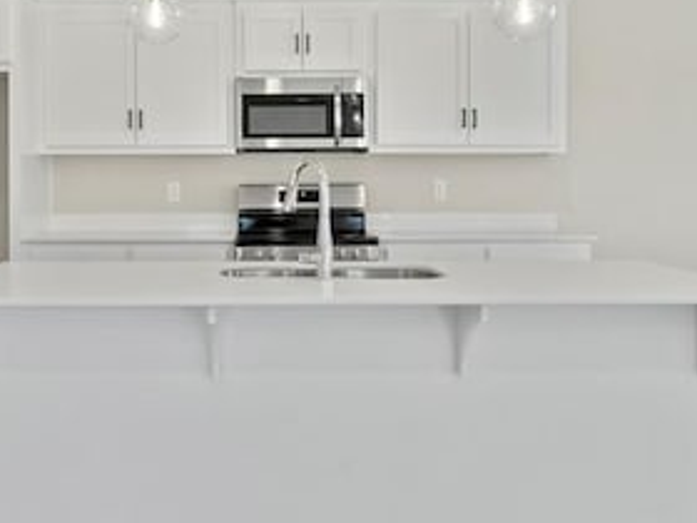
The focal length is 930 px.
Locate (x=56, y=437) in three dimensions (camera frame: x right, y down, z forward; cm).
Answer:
(-84, 50, 266)

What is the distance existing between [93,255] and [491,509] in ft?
8.55

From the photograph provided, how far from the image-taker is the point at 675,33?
535cm

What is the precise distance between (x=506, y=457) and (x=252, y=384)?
76 cm

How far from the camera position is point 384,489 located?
2763mm

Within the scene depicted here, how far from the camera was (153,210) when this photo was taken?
17.1 ft

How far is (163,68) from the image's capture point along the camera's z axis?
15.7 ft

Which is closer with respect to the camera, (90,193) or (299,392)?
(299,392)

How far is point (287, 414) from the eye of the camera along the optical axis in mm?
2724

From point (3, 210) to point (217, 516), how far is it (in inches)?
119

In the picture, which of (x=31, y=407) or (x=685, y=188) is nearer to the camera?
(x=31, y=407)

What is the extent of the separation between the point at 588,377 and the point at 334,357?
732mm

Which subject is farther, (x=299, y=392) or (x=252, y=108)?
(x=252, y=108)

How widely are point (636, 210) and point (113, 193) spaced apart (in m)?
2.96

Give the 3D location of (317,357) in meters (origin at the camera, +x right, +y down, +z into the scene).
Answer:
(-0.10, 0.27, 2.72)

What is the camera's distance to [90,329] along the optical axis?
264 cm

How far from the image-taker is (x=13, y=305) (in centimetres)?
233

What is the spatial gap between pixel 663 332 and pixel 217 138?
274 centimetres

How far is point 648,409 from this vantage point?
2818 millimetres

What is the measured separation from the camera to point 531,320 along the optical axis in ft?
9.08

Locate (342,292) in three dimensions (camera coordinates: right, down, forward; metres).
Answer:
(-0.02, 0.08, 2.47)
